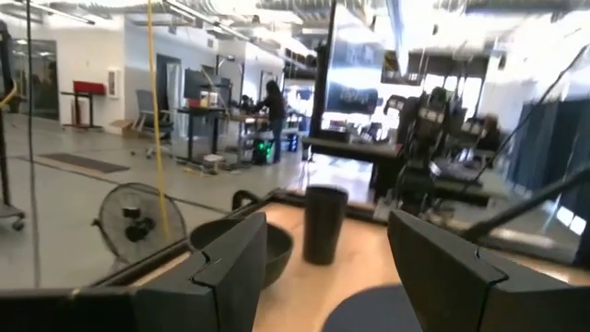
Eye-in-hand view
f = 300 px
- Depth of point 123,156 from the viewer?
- 499.8 cm
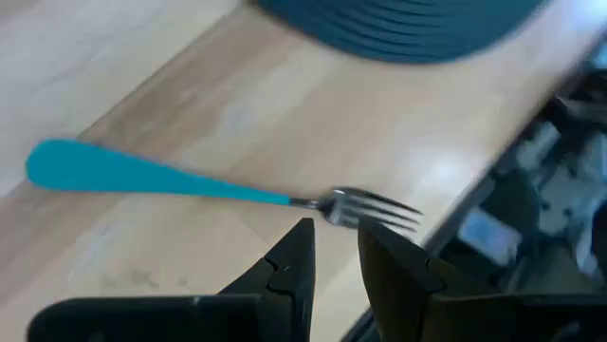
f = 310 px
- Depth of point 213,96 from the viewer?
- 12.9 cm
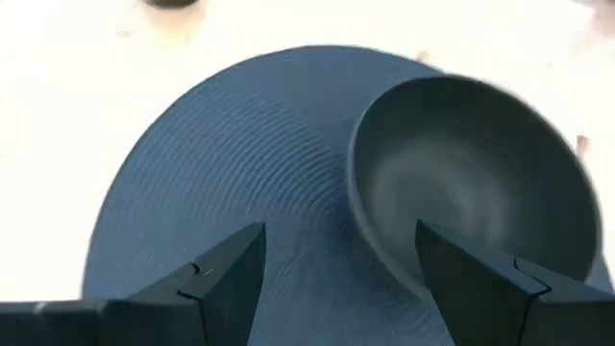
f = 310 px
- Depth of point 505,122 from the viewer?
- 21.1 cm
